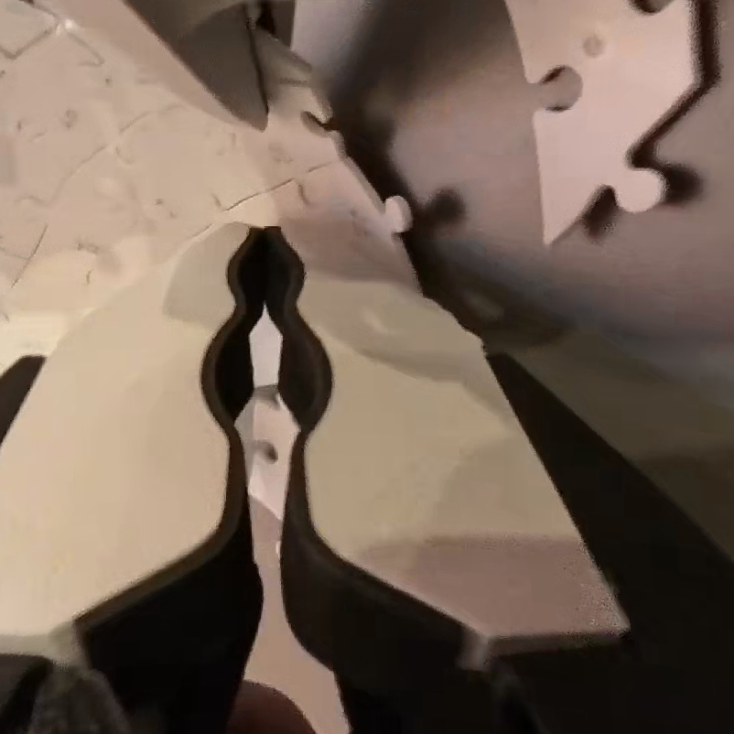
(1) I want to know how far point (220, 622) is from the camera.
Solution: 2.9 in
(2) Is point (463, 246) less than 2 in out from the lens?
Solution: no
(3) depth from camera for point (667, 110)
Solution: 3.5 in
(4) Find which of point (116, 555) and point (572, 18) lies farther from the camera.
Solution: point (572, 18)
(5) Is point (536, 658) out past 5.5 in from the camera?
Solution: no
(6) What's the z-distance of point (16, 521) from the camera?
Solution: 2.8 in
